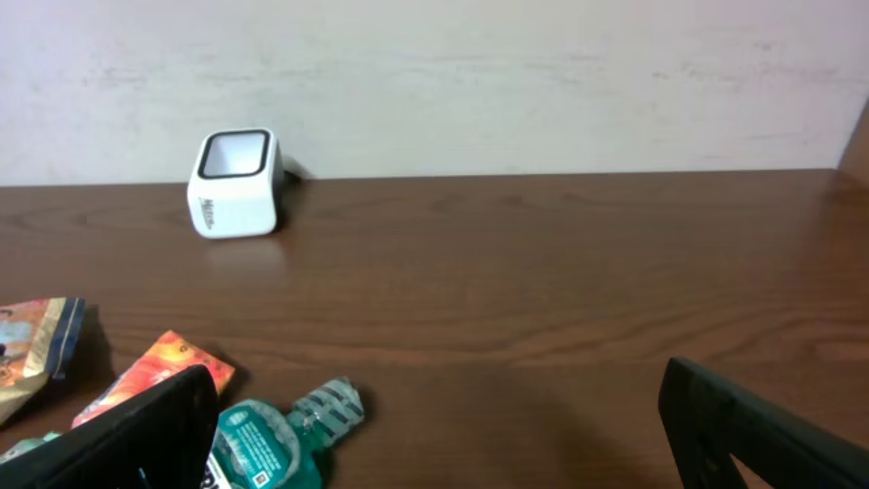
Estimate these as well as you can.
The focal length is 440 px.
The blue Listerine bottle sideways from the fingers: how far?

left 3.3 in

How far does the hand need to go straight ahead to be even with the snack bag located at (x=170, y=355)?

5.8 in

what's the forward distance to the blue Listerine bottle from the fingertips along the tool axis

3.5 in

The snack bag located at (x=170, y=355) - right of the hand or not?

no

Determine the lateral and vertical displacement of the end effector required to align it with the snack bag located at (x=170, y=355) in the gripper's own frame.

left 6.4 in, then down 4.2 in

